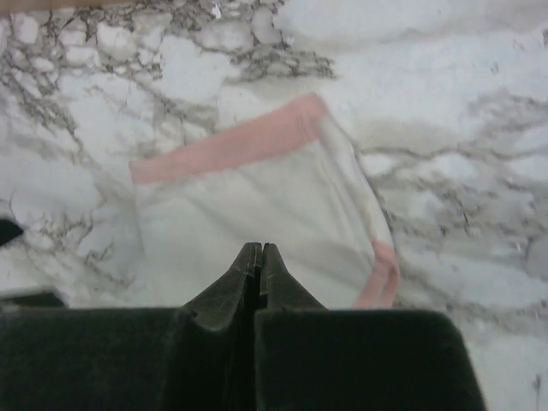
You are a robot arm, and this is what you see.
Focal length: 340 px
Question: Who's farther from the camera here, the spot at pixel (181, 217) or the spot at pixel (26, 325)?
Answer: spot at pixel (181, 217)

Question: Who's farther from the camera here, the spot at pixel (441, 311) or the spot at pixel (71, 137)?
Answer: spot at pixel (71, 137)

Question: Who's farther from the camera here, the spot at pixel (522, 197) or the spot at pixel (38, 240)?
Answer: spot at pixel (38, 240)

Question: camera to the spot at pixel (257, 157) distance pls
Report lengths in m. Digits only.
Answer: 0.217

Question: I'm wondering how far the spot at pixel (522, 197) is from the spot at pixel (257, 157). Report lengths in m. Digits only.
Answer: 0.149

